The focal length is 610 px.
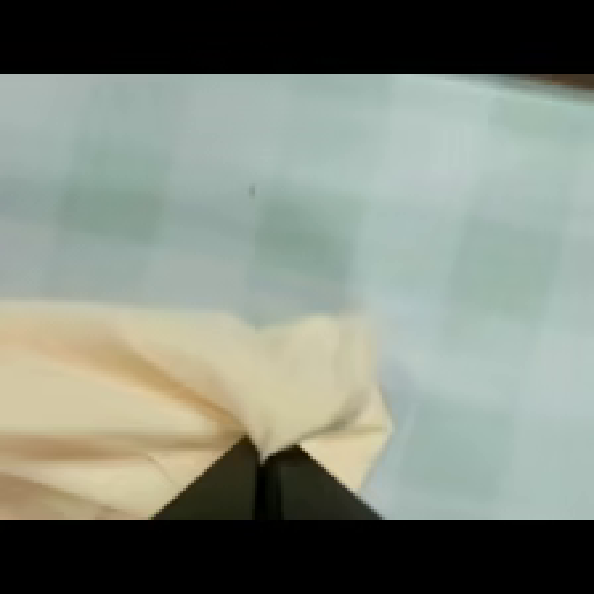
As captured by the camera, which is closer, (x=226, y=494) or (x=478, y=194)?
(x=226, y=494)

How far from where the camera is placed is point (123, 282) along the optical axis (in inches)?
9.88

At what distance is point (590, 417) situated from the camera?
9.90 inches

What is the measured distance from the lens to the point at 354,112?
0.253 meters

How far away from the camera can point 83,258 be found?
25.1 centimetres

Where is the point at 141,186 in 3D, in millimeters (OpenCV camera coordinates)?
(-48, -60, 252)

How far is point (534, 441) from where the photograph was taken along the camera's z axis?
25.2cm

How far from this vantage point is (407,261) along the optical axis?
0.252 metres

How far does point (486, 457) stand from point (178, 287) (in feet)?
0.476

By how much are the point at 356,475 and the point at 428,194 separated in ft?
0.393

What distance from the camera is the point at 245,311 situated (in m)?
0.252

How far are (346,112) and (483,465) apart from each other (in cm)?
15.7

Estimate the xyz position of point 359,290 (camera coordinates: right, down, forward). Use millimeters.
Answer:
(42, -17, 252)

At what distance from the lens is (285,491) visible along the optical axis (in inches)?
5.93

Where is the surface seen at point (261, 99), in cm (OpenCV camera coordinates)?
(0.1, -9.6, 25.3)

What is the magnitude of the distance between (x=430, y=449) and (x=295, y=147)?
0.138 metres

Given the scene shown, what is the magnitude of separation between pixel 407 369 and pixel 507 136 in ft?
0.347

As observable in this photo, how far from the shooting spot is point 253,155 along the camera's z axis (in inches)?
9.93

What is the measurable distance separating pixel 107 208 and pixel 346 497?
16.4 cm

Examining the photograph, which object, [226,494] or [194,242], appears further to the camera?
[194,242]

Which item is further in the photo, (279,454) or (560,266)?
(560,266)
